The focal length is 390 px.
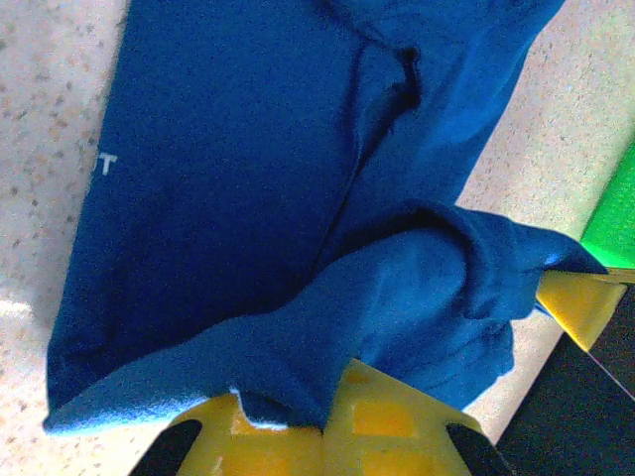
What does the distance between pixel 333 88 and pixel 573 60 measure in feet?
0.886

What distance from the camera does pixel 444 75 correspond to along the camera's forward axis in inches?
8.74

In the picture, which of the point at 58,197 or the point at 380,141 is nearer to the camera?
the point at 58,197

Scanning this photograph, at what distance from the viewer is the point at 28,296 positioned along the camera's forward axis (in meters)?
0.152

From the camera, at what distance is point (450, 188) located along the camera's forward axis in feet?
0.890

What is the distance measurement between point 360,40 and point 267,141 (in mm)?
67

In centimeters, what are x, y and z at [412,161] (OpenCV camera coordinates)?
(5.8, -4.7, 23.8)

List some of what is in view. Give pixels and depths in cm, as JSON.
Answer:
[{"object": "white letter", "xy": [106, 163], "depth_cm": 14.7}, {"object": "blue t-shirt", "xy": [228, 198], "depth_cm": 18.3}]

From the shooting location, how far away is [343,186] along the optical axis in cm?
21.4

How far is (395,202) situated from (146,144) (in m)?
0.150

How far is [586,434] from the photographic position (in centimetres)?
63.5

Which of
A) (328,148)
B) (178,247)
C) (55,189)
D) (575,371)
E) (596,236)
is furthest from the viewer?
(575,371)

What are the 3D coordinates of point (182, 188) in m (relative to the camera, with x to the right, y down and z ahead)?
(-0.059, -0.021, 0.168)

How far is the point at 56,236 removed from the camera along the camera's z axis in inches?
5.91

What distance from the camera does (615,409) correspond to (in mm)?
619

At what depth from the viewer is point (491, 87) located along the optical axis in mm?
249

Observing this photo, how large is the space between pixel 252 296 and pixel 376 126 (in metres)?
0.115

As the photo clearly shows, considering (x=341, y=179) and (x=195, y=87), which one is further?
(x=341, y=179)
